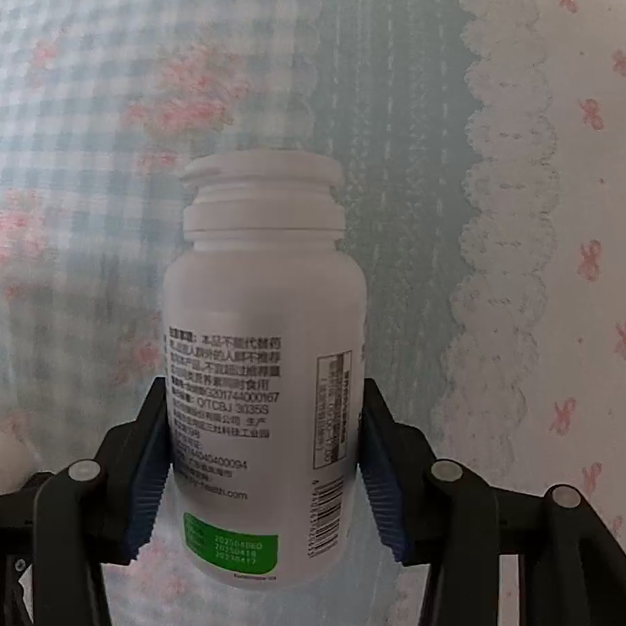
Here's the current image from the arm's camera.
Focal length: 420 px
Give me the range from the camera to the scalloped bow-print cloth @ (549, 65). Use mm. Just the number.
118
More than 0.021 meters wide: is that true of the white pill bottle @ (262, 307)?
yes
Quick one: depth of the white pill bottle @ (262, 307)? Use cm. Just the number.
7.8
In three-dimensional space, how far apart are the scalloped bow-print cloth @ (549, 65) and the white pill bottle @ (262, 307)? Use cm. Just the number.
14.7
